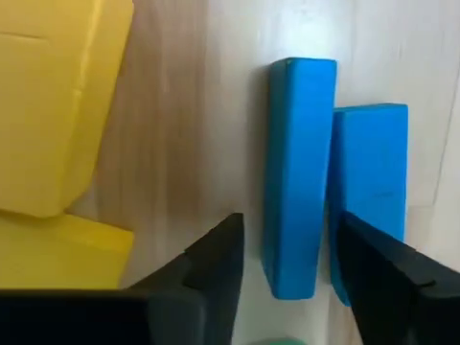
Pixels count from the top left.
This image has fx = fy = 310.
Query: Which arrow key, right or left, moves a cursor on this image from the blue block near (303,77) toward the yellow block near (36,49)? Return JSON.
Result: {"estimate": "left"}
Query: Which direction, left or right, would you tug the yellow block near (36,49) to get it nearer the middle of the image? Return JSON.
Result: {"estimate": "right"}
